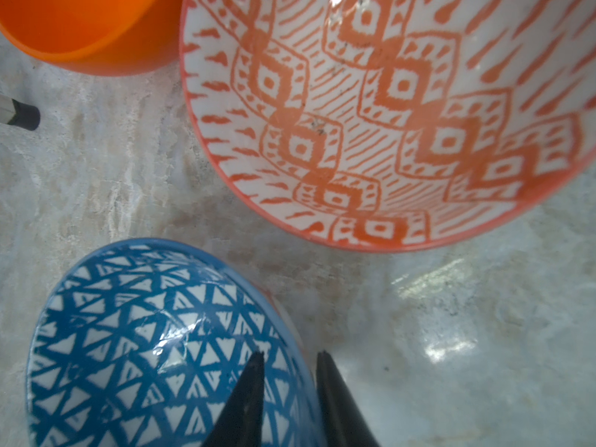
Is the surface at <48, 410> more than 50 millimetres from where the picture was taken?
Yes.

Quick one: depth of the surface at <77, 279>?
It's roughly 94 millimetres from the lens.

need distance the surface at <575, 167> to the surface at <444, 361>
That's roughly 91 millimetres.

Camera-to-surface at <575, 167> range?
Somewhere near 56 millimetres.

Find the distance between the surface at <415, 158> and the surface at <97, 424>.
It comes to 169 millimetres.

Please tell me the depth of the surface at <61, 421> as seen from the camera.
Depth: 98 millimetres.

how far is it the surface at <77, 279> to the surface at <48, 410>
Just about 51 millimetres.

